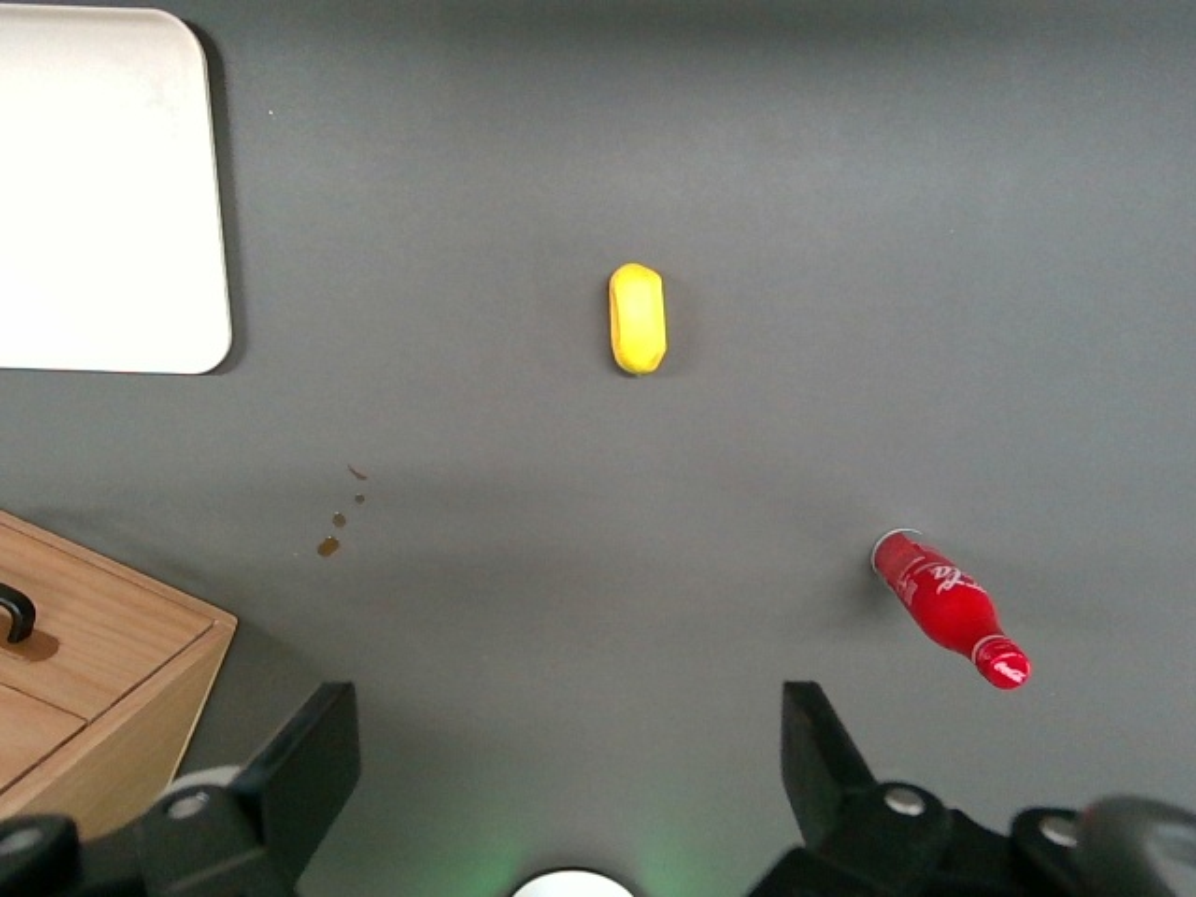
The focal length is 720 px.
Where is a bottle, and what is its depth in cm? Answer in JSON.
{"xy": [940, 597], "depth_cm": 50.5}
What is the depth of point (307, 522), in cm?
61.9
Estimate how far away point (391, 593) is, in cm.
63.3
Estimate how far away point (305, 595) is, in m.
0.635
